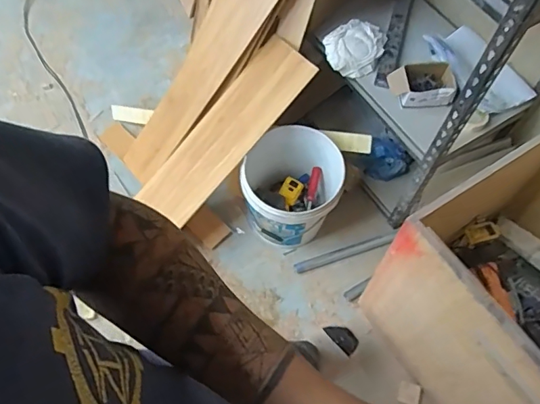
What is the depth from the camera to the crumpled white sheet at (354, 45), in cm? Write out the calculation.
Edges: (321, 41), (386, 41)
Actual size parallel to the image plane: about 19.2 cm
Size in the image = 386 - 321 = 65 px
Focal length: about 470 px
Depth = focal length * actual size / size in the image = 470 * 19.2 / 65 = 138.8 cm
